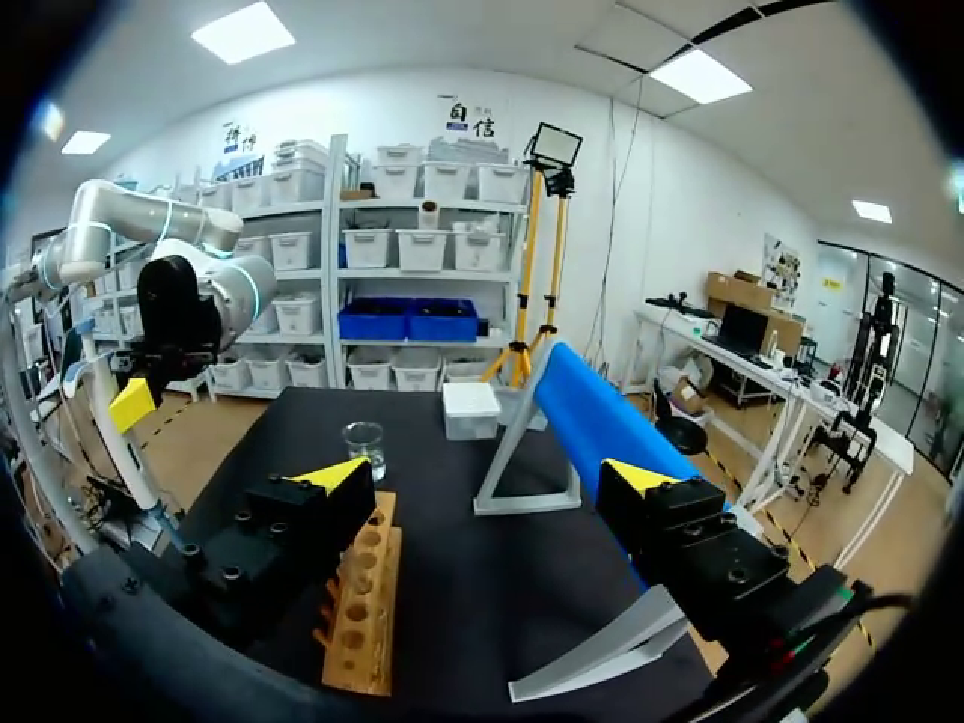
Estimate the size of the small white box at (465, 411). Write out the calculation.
Real size ≈ 10.2 cm
Opposite edges: (445, 411), (499, 411)
Size in the image = 499 - 445 = 54 px
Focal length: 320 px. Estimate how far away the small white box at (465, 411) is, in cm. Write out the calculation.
Depth = focal length · real size / size in the image = 320 · 10.2 / 54 = 60.4 cm
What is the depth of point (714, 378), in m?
2.652
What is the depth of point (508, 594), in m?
0.295
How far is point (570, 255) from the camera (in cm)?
238.9
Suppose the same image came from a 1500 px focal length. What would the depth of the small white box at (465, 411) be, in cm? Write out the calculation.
Depth = focal length · real size / size in the image = 1500 · 10.2 / 54 = 283.3 cm
